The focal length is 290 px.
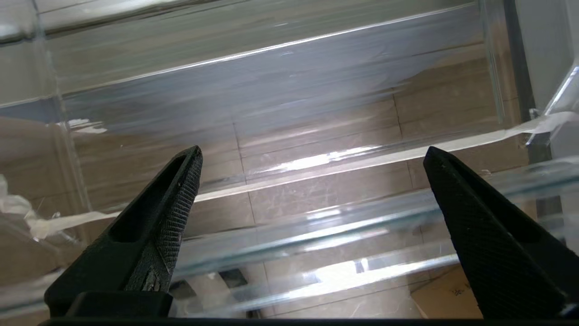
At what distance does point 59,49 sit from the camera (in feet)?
1.066

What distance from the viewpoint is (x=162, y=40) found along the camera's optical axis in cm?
32.6

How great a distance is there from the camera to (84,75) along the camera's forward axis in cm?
32.7

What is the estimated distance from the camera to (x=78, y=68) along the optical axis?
1.071 feet

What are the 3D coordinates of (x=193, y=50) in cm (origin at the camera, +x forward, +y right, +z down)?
(32.7, -10.9, -12.4)

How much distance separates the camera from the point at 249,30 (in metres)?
0.328

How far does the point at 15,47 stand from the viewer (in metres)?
0.322

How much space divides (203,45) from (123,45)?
3.51 inches

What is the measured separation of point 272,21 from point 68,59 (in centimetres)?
23.1

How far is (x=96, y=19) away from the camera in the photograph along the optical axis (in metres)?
0.324

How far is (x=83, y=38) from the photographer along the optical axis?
0.325 metres

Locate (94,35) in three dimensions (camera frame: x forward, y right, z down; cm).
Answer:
(32.5, -21.9, -13.9)

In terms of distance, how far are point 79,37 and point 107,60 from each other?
4.0cm

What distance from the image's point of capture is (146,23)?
0.326m

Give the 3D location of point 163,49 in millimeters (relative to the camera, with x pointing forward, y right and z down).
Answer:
(326, -142, -124)
